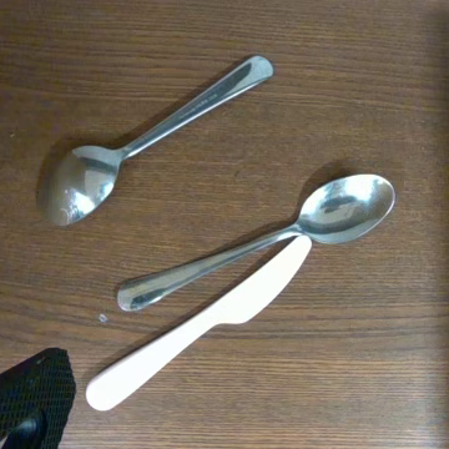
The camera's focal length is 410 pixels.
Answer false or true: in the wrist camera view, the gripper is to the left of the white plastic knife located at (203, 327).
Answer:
false
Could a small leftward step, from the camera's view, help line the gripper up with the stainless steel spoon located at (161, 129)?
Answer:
yes
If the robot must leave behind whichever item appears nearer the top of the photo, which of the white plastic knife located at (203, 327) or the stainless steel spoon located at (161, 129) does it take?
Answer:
the white plastic knife
